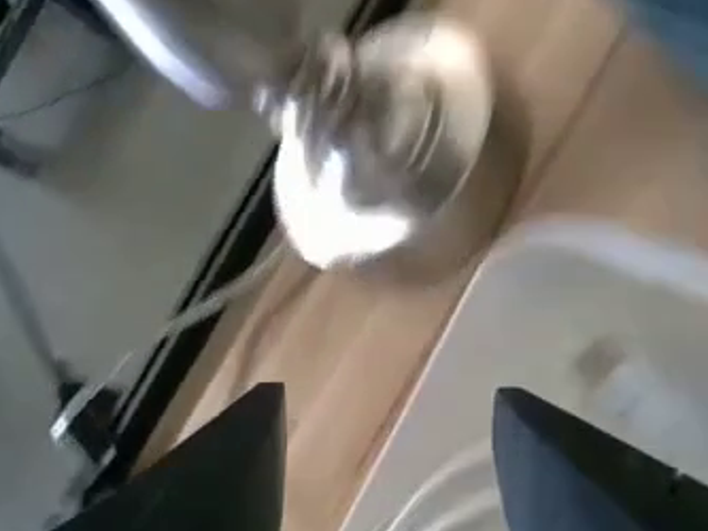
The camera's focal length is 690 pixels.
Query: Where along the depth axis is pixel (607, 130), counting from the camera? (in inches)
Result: Around 11.5 inches
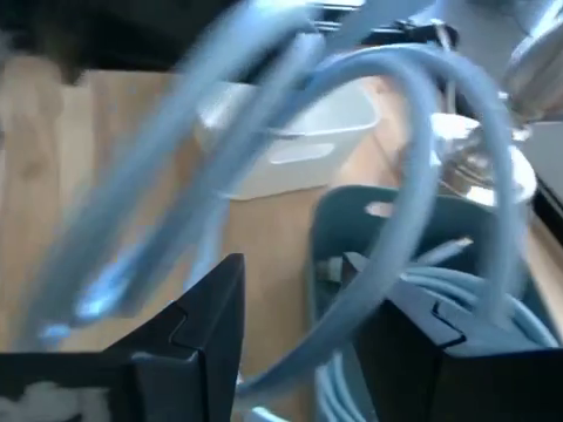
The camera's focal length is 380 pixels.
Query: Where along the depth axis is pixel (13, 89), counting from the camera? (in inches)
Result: Around 13.6 inches
